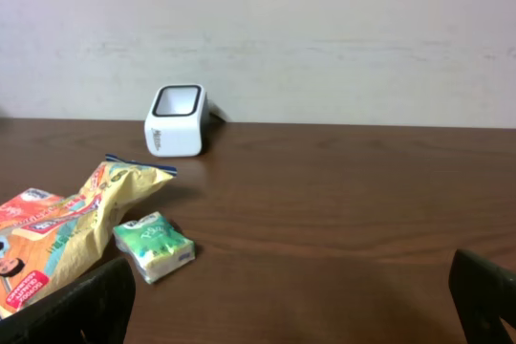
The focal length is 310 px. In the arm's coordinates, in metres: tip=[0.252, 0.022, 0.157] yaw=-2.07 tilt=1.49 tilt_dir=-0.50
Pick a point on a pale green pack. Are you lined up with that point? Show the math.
Pale green pack: at (160, 248)
Going straight down, the gripper lands: below the image
Offset right in the image: about -0.122 m
Offset up in the image: about 0.151 m
Image right, in the arm's axes = (cos(yaw), sin(yaw)) = (cos(-2.07), sin(-2.07)) = (-0.479, -0.878)
Image up, in the arm's axes = (-sin(yaw), cos(yaw)) = (0.878, -0.479)
Move = offset right * image right + offset up * image up = -0.122 * (-0.479, -0.878) + 0.151 * (0.878, -0.479) = (0.191, 0.035) m
New position = tip + move = (0.252, 0.022) + (0.191, 0.035) = (0.443, 0.057) m
Distance to move = sqrt(0.191^2 + 0.035^2) = 0.194 m
Lined up (within 0.02 m)? 0.194 >= 0.02, so no
